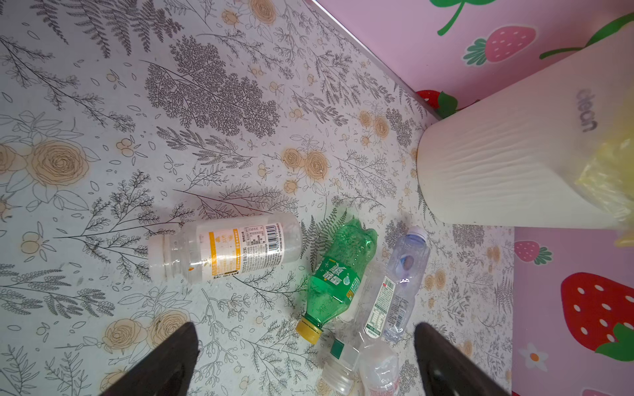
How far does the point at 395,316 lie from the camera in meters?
0.33

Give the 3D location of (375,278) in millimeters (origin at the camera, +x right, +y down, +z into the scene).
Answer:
(96, 95, 317)

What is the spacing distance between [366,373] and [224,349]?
0.19 metres

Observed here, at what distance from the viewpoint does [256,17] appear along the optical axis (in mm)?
313

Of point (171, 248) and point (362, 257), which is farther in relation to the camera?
point (362, 257)

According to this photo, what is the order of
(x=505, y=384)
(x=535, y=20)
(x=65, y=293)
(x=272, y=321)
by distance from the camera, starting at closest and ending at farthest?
1. (x=65, y=293)
2. (x=272, y=321)
3. (x=535, y=20)
4. (x=505, y=384)

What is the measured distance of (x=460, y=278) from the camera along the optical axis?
1.708 feet

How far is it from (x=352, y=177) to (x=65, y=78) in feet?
1.16

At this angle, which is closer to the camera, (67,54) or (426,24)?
(67,54)

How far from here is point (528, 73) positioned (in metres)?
0.42

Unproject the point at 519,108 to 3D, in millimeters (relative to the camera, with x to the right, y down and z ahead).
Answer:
(312, -138, 326)

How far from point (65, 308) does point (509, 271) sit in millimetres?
939

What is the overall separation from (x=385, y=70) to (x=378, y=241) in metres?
0.32

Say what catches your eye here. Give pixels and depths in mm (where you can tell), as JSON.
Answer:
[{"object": "bluish clear bottle", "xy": [406, 261]}, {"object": "clear orange-label bottle", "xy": [226, 250]}, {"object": "bin", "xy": [497, 164], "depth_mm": 343}, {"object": "white label", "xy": [374, 309], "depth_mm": 301}, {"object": "green bottle", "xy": [339, 274], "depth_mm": 280}]

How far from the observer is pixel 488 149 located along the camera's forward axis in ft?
1.16

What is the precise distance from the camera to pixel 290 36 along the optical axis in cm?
33.8

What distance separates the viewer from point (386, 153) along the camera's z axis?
0.42m

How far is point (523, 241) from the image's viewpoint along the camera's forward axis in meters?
0.72
